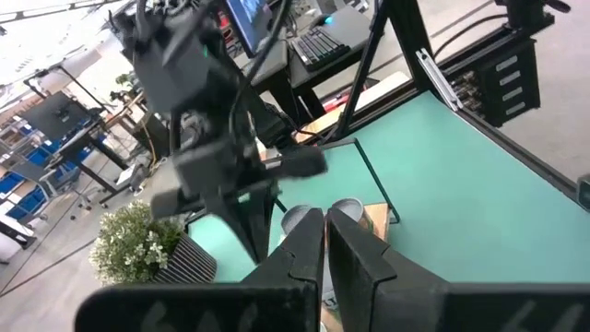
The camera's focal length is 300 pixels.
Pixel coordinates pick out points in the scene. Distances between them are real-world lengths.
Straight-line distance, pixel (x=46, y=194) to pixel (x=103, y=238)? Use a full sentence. The straight-line distance between pixel (x=46, y=194) and pixel (x=103, y=238) is 546.7 cm.
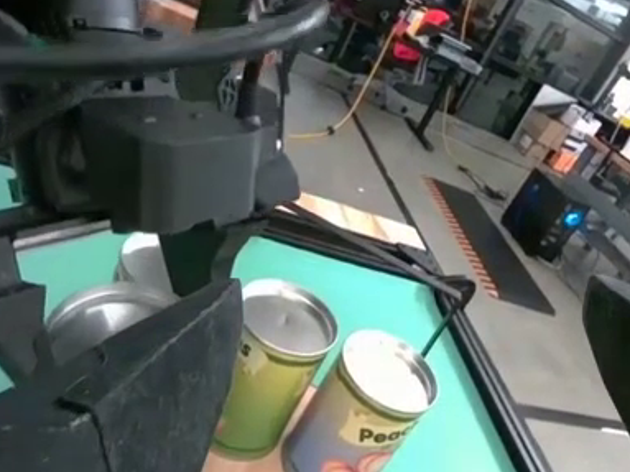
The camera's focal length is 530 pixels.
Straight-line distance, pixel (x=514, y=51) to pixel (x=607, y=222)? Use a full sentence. The straight-line distance between pixel (x=514, y=51) and pixel (x=607, y=222) is 240.4 cm.
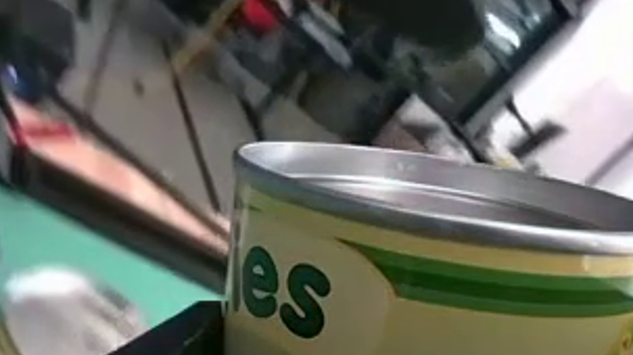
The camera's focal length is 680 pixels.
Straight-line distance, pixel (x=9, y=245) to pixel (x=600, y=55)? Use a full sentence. The straight-line distance between pixel (x=9, y=245) and pixel (x=600, y=55) is 511.9 cm.
